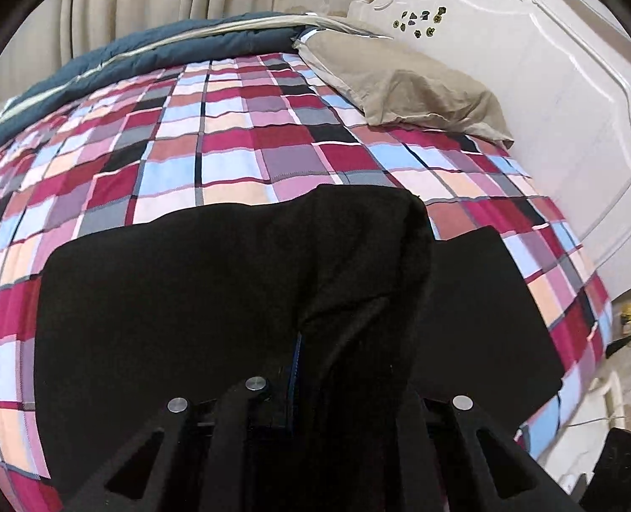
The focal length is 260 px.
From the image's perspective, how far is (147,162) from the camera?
233 mm

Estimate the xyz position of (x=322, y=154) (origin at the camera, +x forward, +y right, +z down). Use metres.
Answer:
(0.283, 0.007, -0.118)

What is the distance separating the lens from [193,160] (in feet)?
0.805

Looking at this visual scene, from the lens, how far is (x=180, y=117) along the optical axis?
0.307 metres

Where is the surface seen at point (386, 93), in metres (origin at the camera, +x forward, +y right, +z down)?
(0.324, 0.106, -0.249)

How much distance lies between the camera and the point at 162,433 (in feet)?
0.164

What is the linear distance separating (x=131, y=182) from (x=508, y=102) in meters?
0.753

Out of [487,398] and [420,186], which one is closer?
[487,398]

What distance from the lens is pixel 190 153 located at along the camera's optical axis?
25.3 cm

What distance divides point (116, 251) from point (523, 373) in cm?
28.8

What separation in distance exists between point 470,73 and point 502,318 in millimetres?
712

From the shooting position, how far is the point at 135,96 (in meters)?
0.351

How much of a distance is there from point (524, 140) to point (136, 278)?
0.717 metres

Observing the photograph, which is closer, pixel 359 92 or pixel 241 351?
pixel 241 351

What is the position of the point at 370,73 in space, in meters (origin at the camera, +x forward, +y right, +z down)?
(0.337, 0.087, -0.299)

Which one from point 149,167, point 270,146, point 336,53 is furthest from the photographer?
point 336,53

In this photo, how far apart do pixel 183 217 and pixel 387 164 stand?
0.239 m

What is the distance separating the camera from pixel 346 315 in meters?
0.124

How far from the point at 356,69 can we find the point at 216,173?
0.325 meters

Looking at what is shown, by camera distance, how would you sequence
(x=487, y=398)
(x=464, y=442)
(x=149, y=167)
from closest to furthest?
(x=464, y=442)
(x=487, y=398)
(x=149, y=167)

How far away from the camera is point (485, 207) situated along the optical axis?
0.273 metres

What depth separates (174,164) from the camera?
237 millimetres

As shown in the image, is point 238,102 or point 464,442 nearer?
point 464,442
